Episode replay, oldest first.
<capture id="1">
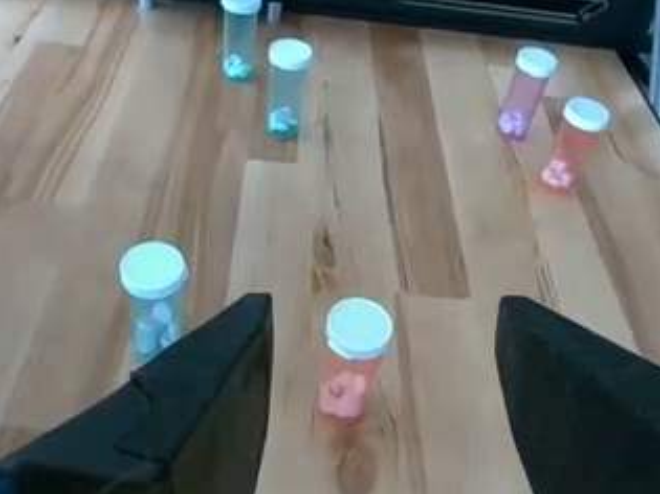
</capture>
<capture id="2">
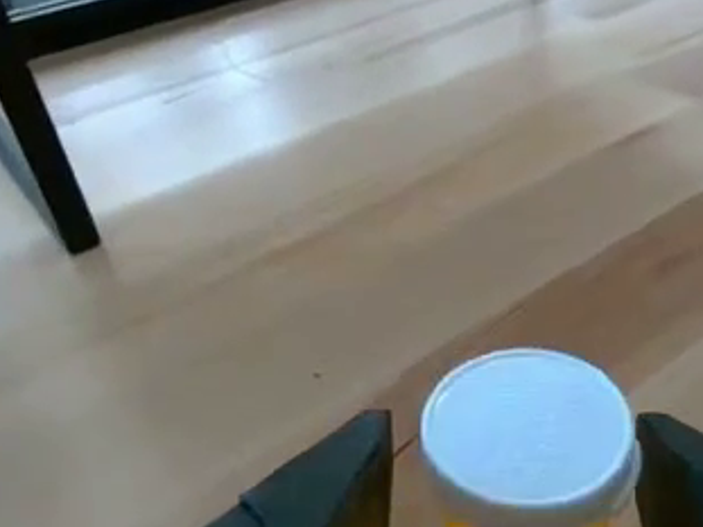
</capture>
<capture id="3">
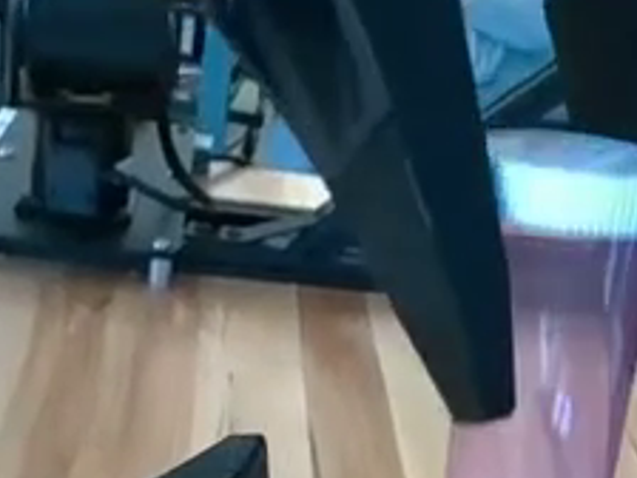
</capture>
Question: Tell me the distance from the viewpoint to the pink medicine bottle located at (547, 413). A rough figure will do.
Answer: About 4 inches

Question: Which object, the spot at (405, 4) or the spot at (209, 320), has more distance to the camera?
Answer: The spot at (209, 320)

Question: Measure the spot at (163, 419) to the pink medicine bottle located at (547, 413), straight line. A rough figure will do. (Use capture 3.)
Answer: About 14 inches

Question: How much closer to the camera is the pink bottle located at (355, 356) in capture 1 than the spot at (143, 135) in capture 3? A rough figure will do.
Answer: 12 inches

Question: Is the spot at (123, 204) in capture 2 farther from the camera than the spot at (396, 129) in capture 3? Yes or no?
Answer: Yes

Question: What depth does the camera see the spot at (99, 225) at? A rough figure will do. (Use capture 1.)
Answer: About 15 inches

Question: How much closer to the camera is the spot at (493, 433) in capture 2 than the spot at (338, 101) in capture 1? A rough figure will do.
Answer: 16 inches

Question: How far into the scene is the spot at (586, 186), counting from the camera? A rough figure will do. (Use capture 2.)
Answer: About 10 inches

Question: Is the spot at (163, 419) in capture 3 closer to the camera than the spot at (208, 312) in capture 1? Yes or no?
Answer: No

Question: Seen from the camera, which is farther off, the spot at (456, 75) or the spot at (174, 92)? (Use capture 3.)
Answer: The spot at (174, 92)

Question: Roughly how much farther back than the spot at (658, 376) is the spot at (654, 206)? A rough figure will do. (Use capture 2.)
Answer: About 2 inches

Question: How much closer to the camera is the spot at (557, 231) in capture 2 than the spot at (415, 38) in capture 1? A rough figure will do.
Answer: 13 inches

